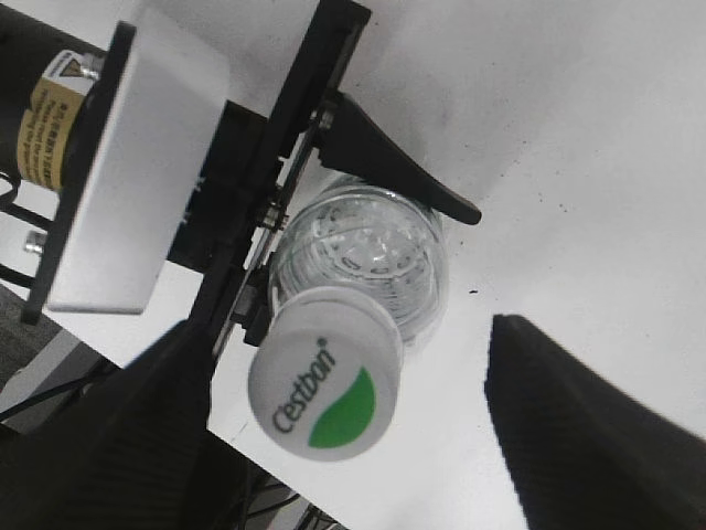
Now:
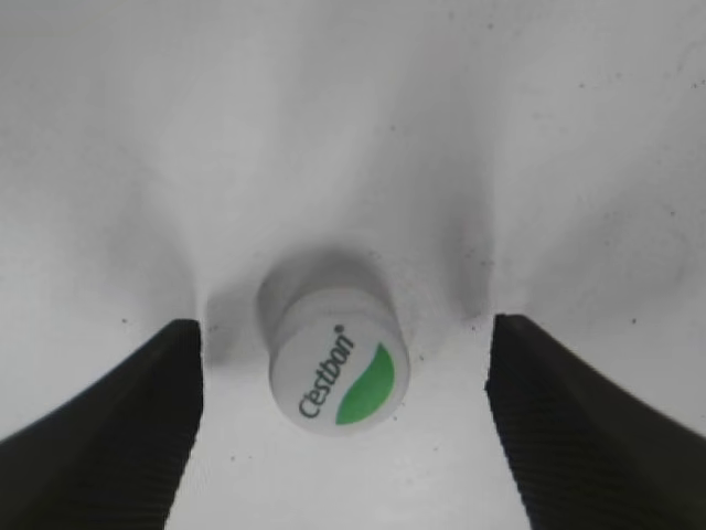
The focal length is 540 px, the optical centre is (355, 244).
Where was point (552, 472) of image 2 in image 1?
on the gripper
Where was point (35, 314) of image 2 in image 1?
[602, 335]
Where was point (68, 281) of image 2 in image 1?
[624, 327]
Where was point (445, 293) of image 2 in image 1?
out of view
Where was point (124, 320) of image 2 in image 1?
[636, 350]
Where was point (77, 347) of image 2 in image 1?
[610, 354]
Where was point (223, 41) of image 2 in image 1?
out of view
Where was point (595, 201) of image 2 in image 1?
out of view
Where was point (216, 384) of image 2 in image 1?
[659, 391]
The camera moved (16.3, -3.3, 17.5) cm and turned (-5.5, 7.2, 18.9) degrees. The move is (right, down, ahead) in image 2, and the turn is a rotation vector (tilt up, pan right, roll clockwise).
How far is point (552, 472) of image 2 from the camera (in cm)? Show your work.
Same point in image 1: it moves with the camera, so can't triangulate
Estimated depth: about 9.1 cm
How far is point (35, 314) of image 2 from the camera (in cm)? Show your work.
Same point in image 1: (602, 335)
Lens distortion: small
Without the rotation = (602, 335) rotated by (5.5, -7.2, -18.9) degrees = (531, 211)
Shift in x = 531 - 35 = 496 px
Pixels from centre = 531 - 355 = 176 px
Depth = (focal length * move right - pixels from centre * move ahead) / shift = (540 * 16.3 - 176 * 17.5) / 496 = (8802 - 3080) / 496 = 5722 / 496 = 11.5 cm
